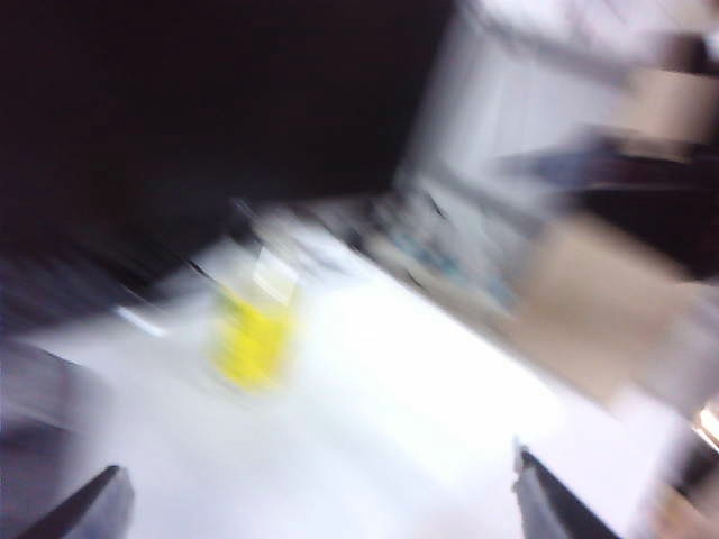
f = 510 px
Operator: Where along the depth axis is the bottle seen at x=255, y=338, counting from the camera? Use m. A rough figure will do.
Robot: Approximately 0.41 meters
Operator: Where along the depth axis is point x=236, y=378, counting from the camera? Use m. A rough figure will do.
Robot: Approximately 0.46 meters
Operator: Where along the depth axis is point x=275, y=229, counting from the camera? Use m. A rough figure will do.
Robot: Approximately 0.74 meters
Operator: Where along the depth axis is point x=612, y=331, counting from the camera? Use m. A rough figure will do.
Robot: Approximately 0.67 meters
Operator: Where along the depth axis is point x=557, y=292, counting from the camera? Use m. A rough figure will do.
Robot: Approximately 0.71 meters
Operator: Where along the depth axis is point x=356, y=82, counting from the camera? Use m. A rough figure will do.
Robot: Approximately 0.58 meters
